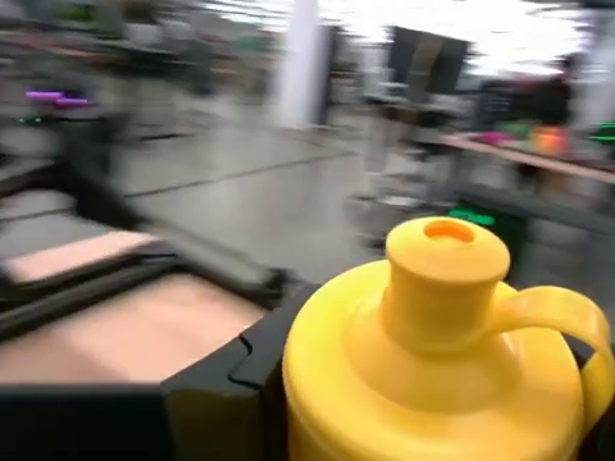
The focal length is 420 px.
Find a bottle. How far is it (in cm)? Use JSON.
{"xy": [432, 377], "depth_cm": 5.5}
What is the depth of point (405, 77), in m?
3.17
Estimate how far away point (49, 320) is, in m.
0.48
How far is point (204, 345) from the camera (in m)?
0.49
